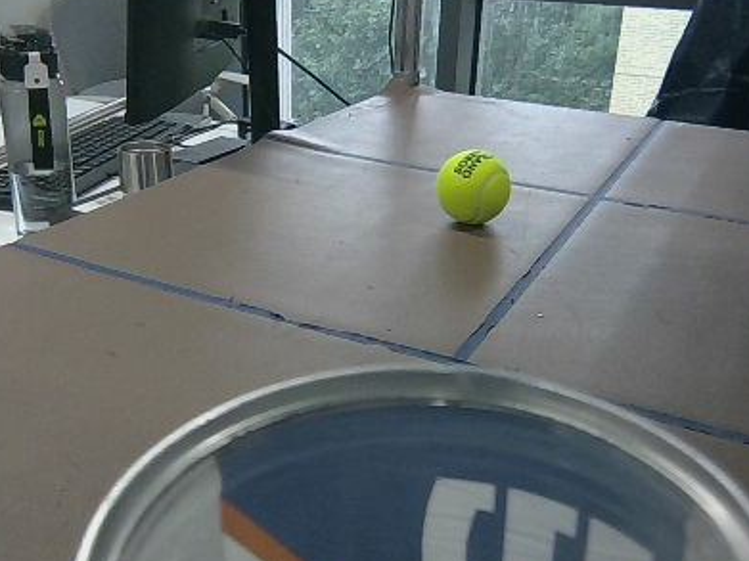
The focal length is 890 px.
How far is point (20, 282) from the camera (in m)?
0.673
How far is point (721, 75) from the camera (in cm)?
218.1
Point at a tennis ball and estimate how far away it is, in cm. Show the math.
Location: (474, 180)
Opposite edges: (474, 150), (474, 224)
Size in pixels = 224 - 150 = 74 px
True size ≈ 6.7 cm
Depth = focal length * true size / size in pixels = 890 * 6.7 / 74 = 80.6 cm
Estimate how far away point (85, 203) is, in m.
0.955
